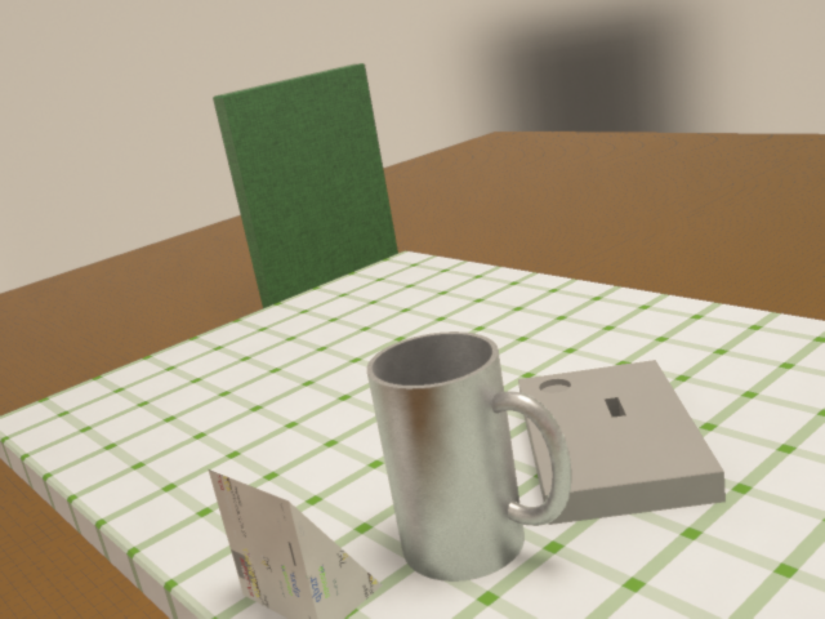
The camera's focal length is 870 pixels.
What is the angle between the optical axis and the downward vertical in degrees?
70
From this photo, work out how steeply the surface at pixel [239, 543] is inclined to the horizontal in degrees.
90
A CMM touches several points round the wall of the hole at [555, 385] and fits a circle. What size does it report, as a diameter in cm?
2.2
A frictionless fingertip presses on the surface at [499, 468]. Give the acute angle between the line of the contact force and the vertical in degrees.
90
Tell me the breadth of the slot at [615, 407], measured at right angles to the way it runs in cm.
0.9
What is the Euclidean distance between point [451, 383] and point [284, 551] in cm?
11.8
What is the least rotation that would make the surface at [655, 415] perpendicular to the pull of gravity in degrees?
0
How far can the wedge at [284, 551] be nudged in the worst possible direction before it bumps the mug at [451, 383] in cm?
1.9
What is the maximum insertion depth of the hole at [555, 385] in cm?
0.5
